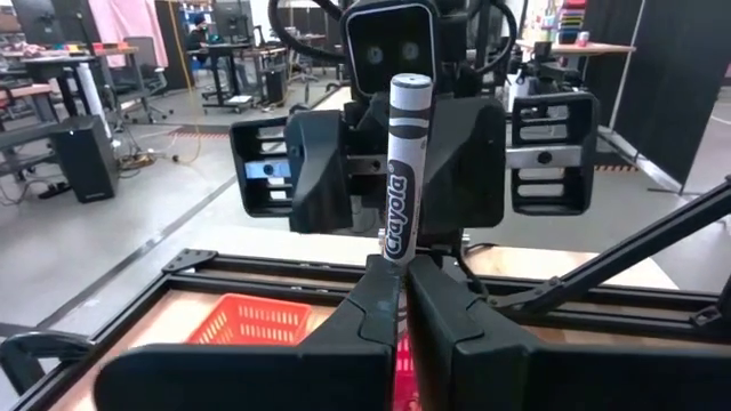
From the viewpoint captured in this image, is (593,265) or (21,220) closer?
(593,265)

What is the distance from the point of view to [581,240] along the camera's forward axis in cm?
218.6

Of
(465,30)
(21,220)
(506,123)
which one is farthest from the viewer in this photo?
(21,220)

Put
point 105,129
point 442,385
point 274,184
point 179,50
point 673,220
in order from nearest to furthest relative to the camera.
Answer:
point 442,385, point 274,184, point 673,220, point 105,129, point 179,50

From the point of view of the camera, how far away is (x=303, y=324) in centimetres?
40.7

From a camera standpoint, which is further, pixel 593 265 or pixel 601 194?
pixel 601 194

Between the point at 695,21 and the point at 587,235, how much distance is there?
191.7 cm

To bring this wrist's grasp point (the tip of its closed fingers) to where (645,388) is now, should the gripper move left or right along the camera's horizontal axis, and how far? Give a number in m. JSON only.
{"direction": "right", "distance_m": 0.017}

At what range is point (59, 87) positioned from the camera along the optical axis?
3.325 m

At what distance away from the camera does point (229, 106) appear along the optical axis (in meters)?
5.336

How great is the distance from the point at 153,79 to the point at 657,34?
223.66 inches

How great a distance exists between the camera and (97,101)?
358.5 cm

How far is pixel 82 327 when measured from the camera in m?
1.682

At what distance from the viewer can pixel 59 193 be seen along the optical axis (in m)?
3.096

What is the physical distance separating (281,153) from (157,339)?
0.377 metres

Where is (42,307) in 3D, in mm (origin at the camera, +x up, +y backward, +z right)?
(-490, -1810, -1607)

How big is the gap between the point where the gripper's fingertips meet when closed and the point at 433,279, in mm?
26

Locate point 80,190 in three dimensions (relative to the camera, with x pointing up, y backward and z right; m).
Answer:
(0.147, -2.914, -2.287)

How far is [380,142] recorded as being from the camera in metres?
0.193

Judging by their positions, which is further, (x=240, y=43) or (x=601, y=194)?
(x=240, y=43)

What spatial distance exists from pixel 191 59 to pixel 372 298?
20.912ft

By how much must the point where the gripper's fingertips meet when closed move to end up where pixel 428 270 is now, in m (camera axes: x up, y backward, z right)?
(0.004, 0.020, 0.005)

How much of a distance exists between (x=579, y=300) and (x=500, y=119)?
42.6cm

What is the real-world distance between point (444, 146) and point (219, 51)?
5.894 meters

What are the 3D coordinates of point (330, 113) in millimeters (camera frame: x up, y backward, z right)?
(45, -176, -18)

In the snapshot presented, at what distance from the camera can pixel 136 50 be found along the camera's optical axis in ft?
14.794

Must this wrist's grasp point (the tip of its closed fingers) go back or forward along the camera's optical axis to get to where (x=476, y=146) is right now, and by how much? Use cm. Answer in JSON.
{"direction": "forward", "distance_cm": 4.9}
